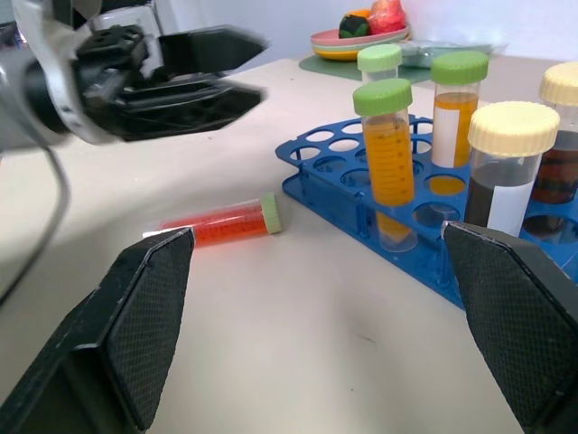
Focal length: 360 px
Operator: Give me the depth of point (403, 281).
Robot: 242 millimeters
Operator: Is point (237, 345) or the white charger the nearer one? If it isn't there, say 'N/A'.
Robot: N/A
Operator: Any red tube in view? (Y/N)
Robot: Y
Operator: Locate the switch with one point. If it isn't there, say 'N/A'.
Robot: N/A
